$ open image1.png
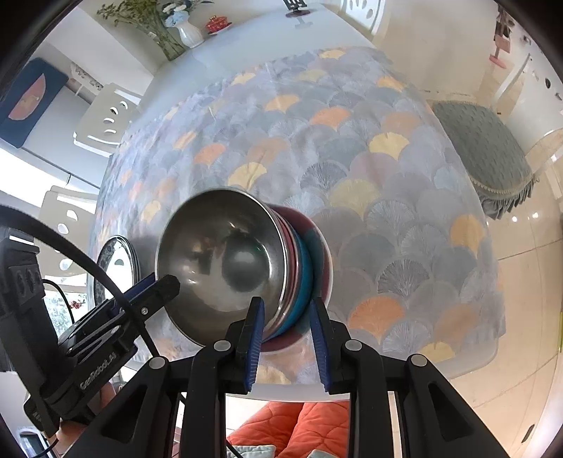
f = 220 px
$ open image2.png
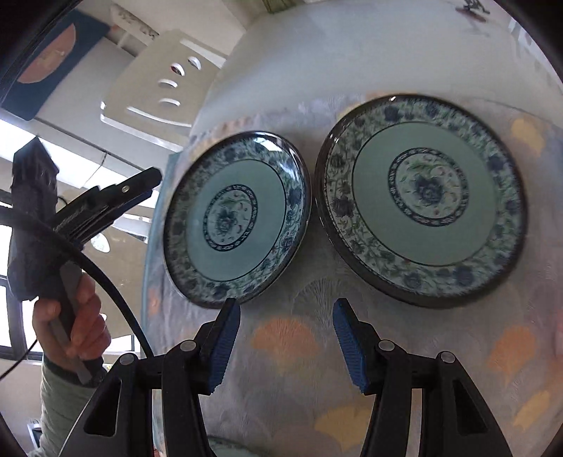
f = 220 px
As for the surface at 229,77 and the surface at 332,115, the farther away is the surface at 229,77.
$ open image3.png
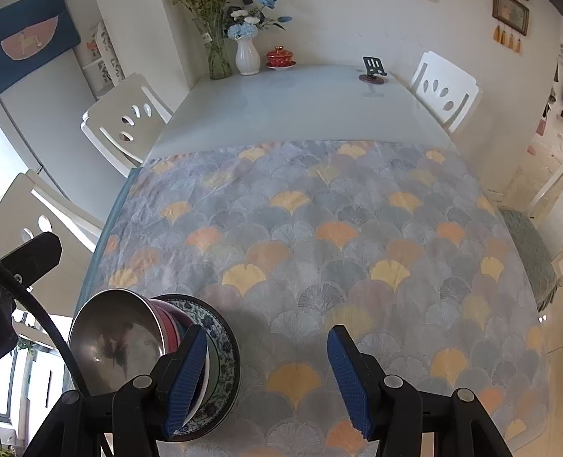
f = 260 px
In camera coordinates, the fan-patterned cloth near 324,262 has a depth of 12.9 inches.
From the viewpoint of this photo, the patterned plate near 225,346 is 9.6 inches away.
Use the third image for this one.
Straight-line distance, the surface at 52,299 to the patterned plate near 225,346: 18.5 inches.
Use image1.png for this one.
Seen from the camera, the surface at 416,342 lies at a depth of 6.9 inches.
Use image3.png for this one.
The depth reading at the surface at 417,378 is 8.9 inches.
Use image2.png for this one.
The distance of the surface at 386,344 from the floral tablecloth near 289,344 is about 5.0 inches.
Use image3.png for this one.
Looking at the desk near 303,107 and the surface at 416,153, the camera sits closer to the surface at 416,153.
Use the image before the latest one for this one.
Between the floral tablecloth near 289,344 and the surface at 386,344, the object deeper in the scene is the floral tablecloth near 289,344.
